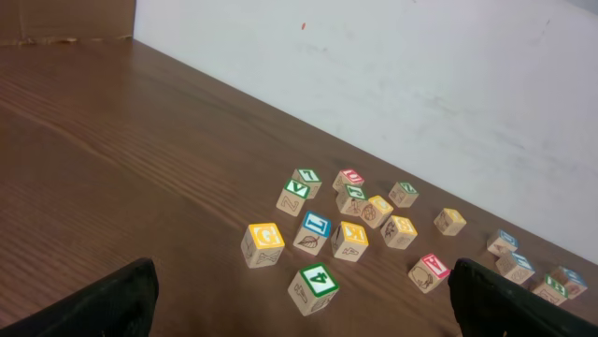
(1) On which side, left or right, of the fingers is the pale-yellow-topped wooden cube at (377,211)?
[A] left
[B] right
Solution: [B] right
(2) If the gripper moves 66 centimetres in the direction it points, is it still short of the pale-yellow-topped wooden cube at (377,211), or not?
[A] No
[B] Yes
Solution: [A] No
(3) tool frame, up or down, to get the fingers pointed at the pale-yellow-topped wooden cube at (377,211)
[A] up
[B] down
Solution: [B] down
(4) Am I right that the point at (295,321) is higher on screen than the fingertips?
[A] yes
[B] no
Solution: [B] no
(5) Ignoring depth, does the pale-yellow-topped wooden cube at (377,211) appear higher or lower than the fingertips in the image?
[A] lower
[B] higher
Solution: [B] higher
